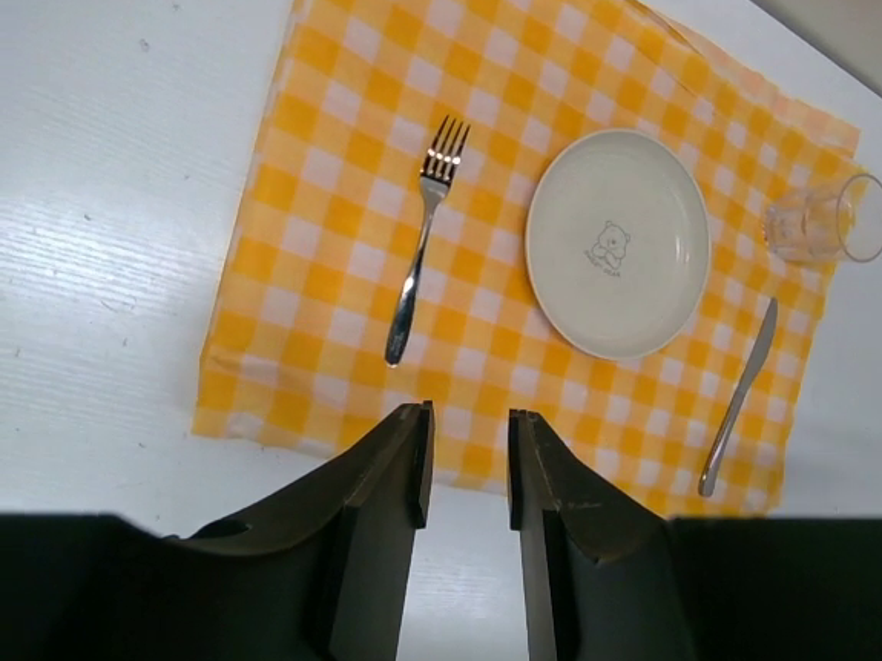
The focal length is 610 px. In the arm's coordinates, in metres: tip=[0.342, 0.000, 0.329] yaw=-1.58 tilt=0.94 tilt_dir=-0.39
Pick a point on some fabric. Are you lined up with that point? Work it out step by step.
Fabric: pixel (546, 63)
Spot straight below the gripper: (288, 362)
Gap right in the image ≈ 0.203 m
Gap up in the image ≈ 0.244 m
Image right, in the arm's axes = (cos(yaw), sin(yaw)) = (cos(-1.58), sin(-1.58)) = (-0.009, -1.000)
Image up, in the arm's axes = (-sin(yaw), cos(yaw)) = (1.000, -0.009)
Move = gap right × image right + gap up × image up = 0.203 × (-0.009, -1.000) + 0.244 × (1.000, -0.009) = (0.242, -0.205) m
Goal = tip + move = (0.342, 0.000) + (0.242, -0.205) = (0.584, -0.205) m
Length of the move = √(0.242² + (-0.205)²) = 0.317 m
Lined up (within 0.02 m)? 0.317 ≥ 0.02, so no
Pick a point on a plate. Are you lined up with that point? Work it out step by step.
Plate: pixel (618, 244)
Spot straight below the gripper: (288, 362)
Gap right in the image ≈ 0.284 m
Gap up in the image ≈ 0.102 m
Image right, in the arm's axes = (cos(yaw), sin(yaw)) = (cos(-1.58), sin(-1.58)) = (-0.009, -1.000)
Image up, in the arm's axes = (-sin(yaw), cos(yaw)) = (1.000, -0.009)
Move = gap right × image right + gap up × image up = 0.284 × (-0.009, -1.000) + 0.102 × (1.000, -0.009) = (0.099, -0.285) m
Goal = tip + move = (0.342, 0.000) + (0.099, -0.285) = (0.441, -0.285) m
Length of the move = √(0.099² + (-0.285)²) = 0.302 m
Lined up (within 0.02 m)? 0.302 ≥ 0.02, so no
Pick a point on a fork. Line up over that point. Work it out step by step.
Fork: pixel (441, 160)
Spot straight below the gripper: (288, 362)
Gap right in the image ≈ 0.113 m
Gap up in the image ≈ 0.154 m
Image right, in the arm's axes = (cos(yaw), sin(yaw)) = (cos(-1.58), sin(-1.58)) = (-0.009, -1.000)
Image up, in the arm's axes = (-sin(yaw), cos(yaw)) = (1.000, -0.009)
Move = gap right × image right + gap up × image up = 0.113 × (-0.009, -1.000) + 0.154 × (1.000, -0.009) = (0.153, -0.114) m
Goal = tip + move = (0.342, 0.000) + (0.153, -0.114) = (0.495, -0.114) m
Length of the move = √(0.153² + (-0.114)²) = 0.191 m
Lined up already (within 0.02 m)? 0.191 ≥ 0.02, so no
